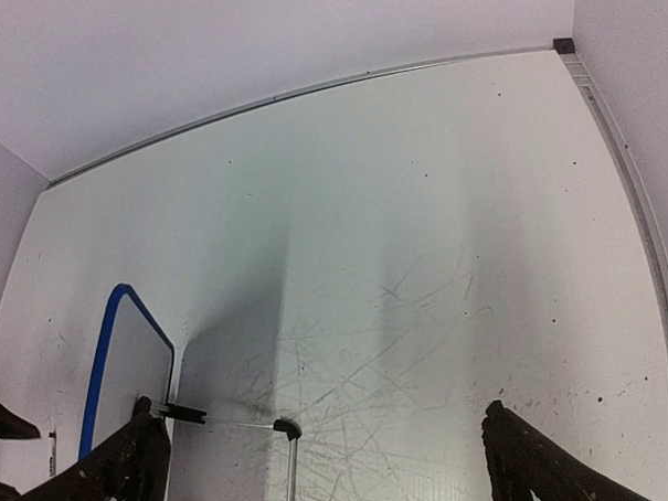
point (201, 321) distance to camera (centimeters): 40.0
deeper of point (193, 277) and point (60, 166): point (60, 166)
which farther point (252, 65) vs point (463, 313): point (252, 65)
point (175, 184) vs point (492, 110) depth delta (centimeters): 13.5
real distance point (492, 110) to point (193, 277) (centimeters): 40.0
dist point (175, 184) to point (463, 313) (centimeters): 43.3
